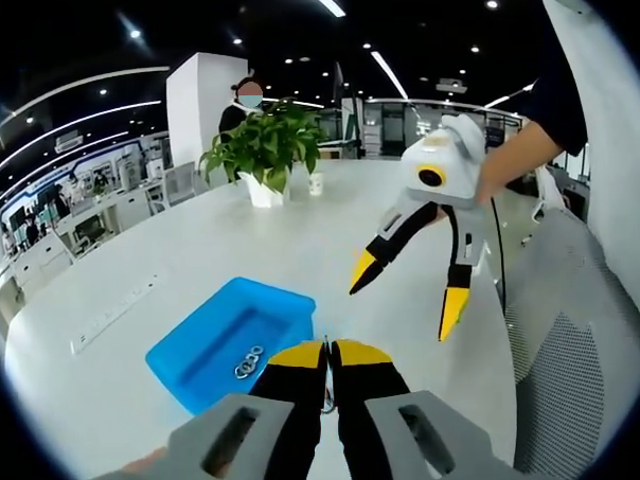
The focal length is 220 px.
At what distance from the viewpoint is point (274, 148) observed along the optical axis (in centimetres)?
51.6

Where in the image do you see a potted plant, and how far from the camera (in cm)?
(262, 156), 57.9 cm

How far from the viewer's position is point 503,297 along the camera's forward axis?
253 mm

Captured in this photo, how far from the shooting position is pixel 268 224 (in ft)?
1.896

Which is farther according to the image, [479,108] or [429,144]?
[479,108]

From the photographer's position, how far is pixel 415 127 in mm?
4816

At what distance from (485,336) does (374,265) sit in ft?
0.578

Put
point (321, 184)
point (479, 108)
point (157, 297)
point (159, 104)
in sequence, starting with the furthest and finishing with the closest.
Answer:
point (479, 108) > point (159, 104) > point (321, 184) > point (157, 297)

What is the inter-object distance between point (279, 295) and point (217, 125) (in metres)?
3.357

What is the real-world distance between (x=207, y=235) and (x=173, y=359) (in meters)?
0.414

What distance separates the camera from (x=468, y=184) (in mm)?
159

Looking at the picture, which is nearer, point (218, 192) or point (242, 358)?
point (242, 358)

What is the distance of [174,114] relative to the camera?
2.585 m

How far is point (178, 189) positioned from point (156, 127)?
3.701 meters

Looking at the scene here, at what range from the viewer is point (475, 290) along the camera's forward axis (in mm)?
278

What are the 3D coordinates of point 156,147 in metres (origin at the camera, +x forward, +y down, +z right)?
(4.107, -2.270, -4.072)

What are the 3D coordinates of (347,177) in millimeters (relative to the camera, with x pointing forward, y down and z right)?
(1061, -306, 131)

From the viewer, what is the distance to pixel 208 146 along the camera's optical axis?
8.803 feet
